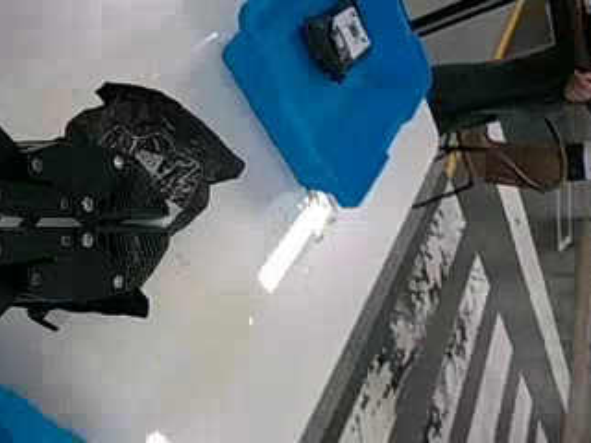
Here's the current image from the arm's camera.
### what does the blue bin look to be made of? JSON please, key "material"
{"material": "plastic"}

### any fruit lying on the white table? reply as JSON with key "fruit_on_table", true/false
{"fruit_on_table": false}

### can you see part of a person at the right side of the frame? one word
Yes

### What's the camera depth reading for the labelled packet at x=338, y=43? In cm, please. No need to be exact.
51 centimetres.

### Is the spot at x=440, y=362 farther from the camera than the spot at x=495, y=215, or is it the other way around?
The spot at x=495, y=215.

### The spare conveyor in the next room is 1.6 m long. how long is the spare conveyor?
The spare conveyor is 1.6 m long.

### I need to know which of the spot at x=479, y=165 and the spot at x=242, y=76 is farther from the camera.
The spot at x=479, y=165.

